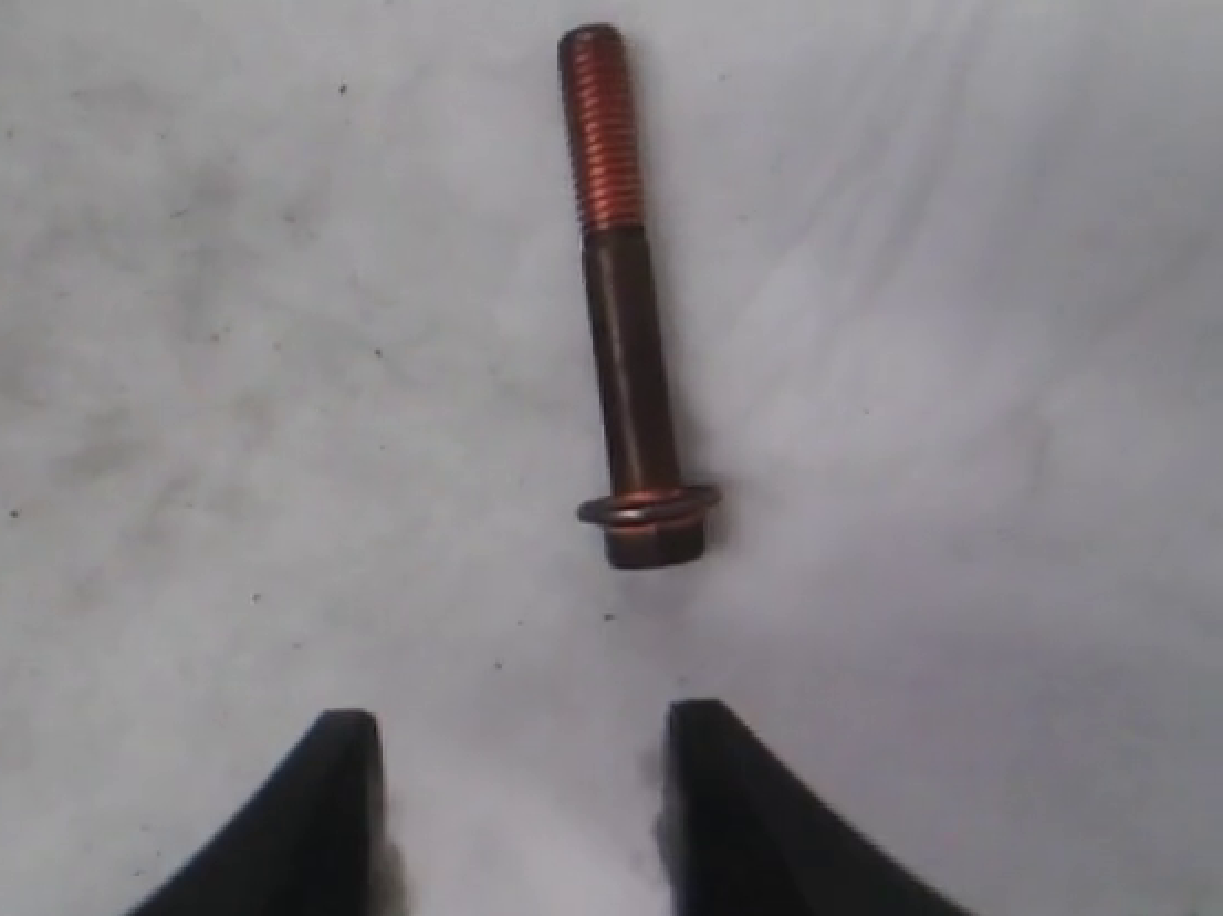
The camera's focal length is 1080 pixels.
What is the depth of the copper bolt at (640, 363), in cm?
15.4
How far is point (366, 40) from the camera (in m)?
0.161
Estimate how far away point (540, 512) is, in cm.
17.0
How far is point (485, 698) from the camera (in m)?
0.176
